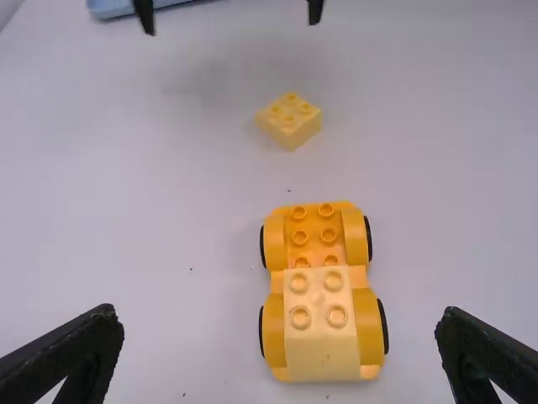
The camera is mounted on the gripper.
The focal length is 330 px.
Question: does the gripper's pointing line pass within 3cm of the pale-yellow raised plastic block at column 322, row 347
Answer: Nope.

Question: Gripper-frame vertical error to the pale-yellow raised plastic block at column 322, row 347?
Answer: Down: 4.5cm.

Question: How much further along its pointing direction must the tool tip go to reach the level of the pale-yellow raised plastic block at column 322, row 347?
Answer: 3.1cm.

